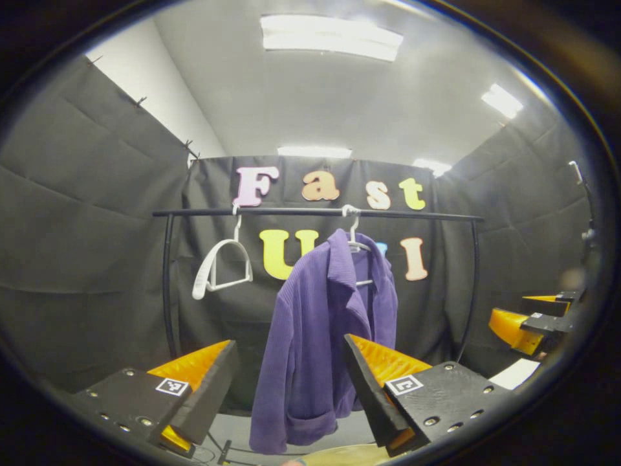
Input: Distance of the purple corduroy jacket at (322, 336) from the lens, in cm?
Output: Approximately 31.8 centimetres.
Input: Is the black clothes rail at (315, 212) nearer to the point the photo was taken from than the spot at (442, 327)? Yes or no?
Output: Yes.
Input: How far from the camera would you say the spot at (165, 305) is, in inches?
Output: It's roughly 15.4 inches from the lens.
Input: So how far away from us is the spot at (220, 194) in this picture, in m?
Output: It's 1.181 metres away.
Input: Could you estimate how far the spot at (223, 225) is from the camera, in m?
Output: Approximately 1.116 metres.
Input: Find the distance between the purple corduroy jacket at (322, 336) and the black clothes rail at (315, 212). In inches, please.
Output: I get 12.2 inches.
